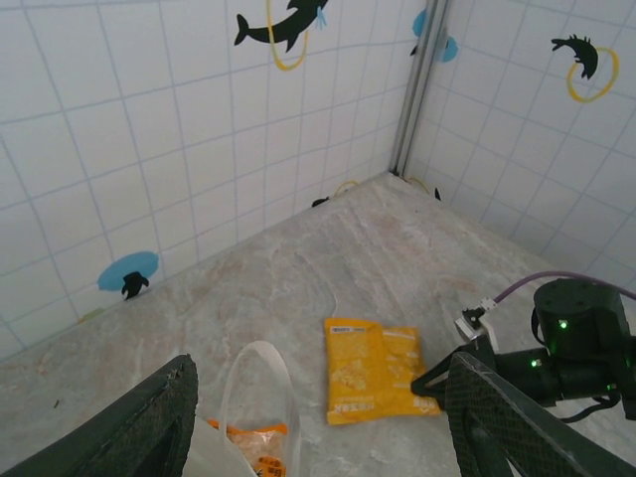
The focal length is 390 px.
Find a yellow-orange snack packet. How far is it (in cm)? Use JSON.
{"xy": [376, 362], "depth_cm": 49.2}
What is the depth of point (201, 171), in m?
0.57
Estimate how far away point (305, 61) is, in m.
0.59
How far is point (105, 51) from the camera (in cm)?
40.1
